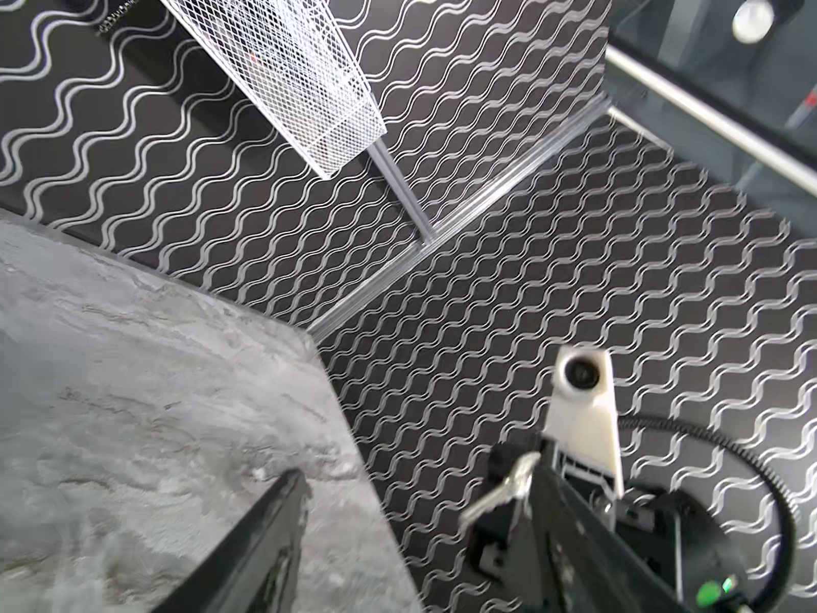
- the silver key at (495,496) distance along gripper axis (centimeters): 6
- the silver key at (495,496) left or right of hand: right
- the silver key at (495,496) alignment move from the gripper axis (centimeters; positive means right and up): (4, -9)
